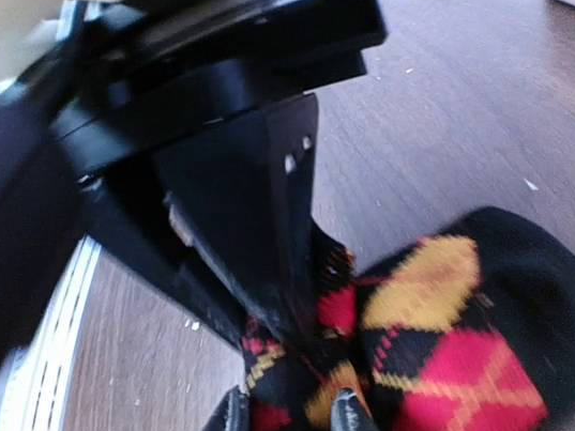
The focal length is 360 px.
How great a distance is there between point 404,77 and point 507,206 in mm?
109

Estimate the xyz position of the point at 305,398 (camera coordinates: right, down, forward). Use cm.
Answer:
(0.4, 4.4, 8.0)

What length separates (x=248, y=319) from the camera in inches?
3.64

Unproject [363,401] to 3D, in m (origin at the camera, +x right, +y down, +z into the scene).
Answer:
(0.019, 0.046, 0.080)

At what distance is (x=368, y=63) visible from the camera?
0.727 ft

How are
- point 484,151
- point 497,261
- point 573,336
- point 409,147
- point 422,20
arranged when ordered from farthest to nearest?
point 422,20 > point 409,147 > point 484,151 > point 497,261 > point 573,336

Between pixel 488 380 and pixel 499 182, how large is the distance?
77mm

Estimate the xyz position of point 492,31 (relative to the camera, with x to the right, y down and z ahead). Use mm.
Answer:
(120, -107, 170)

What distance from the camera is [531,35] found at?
0.149 metres

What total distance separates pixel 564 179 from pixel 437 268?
61mm

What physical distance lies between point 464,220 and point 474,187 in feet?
0.058

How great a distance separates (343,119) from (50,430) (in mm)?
274

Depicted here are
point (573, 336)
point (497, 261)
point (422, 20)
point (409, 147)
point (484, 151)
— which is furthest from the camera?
point (422, 20)

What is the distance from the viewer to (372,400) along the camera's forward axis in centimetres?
8.3

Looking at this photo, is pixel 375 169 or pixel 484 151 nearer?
pixel 484 151

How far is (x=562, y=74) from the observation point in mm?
124

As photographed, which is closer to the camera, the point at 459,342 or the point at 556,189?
the point at 459,342

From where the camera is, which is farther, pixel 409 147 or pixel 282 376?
pixel 409 147

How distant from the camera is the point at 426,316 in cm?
8.7

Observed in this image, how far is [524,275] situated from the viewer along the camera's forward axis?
81mm

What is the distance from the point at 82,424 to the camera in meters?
0.164

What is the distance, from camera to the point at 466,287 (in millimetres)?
87

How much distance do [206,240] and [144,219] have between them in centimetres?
1.4
